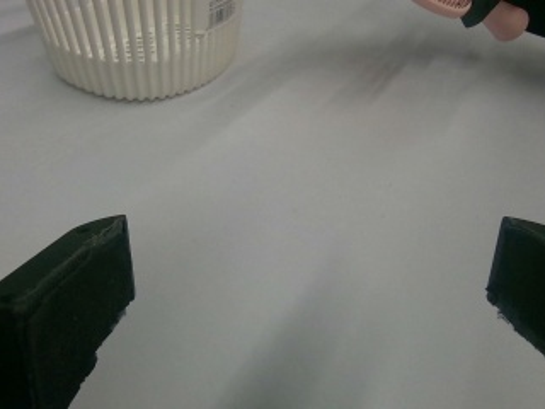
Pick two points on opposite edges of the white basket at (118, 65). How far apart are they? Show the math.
True span ≈ 12.7 cm
Edge pixels: (46, 50), (234, 50)
Apparent span = 234 - 46 = 188 px
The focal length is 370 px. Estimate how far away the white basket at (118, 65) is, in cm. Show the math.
Distance from the camera = focal length × true span / apparent span = 370 × 12.7 / 188 = 25.0 cm
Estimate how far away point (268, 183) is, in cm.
22.8
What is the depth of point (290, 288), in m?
0.18
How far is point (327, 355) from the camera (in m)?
0.17
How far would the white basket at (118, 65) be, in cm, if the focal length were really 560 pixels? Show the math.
Distance from the camera = focal length × true span / apparent span = 560 × 12.7 / 188 = 37.8 cm
